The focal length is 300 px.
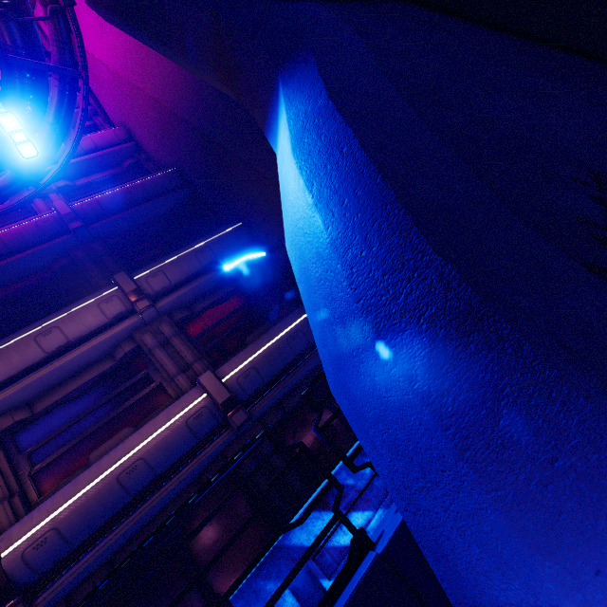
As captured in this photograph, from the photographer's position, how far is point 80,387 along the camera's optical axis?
8.79 metres

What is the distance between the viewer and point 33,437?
8039 millimetres

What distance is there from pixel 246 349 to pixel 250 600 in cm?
645

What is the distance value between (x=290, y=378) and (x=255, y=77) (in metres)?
6.95

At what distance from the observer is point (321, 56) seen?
250cm

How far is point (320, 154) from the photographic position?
1949mm

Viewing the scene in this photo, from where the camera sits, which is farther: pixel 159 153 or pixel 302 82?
pixel 159 153

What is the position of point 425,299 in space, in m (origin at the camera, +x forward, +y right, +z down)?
(1.25, 0.50, -0.02)

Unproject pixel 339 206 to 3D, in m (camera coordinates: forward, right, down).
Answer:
(1.70, 0.20, -0.54)

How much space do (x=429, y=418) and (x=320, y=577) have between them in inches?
100

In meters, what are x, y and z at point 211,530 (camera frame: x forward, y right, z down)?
(7.27, -2.19, 5.44)

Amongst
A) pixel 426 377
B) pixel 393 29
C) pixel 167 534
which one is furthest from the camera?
pixel 393 29

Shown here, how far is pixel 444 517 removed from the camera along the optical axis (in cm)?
131

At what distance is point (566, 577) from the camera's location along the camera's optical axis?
89cm

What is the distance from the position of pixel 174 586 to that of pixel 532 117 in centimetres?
1021

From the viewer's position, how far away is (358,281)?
147cm

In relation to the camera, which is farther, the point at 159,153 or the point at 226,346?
the point at 159,153

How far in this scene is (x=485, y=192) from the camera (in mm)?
1532

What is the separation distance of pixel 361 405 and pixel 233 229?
10.8 metres

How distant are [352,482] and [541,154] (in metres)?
3.58

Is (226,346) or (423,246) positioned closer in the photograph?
(423,246)

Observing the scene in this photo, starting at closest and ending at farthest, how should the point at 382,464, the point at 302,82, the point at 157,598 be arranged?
the point at 382,464
the point at 302,82
the point at 157,598

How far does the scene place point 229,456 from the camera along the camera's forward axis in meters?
7.78
